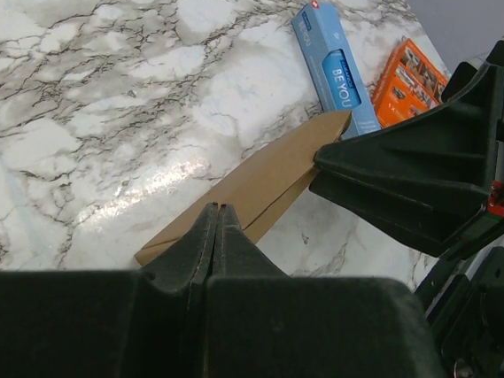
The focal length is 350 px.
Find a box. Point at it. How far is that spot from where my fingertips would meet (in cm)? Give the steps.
Where the fingertips would meet: at (219, 213), depth ≈ 14.9 cm
Box: at (341, 89), depth ≈ 34.9 cm
Forward = object depth - fingertip depth = 34.9 - 14.9 = 20.0 cm
Right of the fingertips ≈ 11.4 cm
Down from the fingertips ≈ -9.9 cm
Total distance = sqrt(forward^2 + right^2 + down^2) = sqrt(20.0^2 + 11.4^2 + (-9.9)^2) = 25.1 cm
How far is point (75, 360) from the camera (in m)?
0.029
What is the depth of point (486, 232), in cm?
17.2
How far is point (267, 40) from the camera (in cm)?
35.2
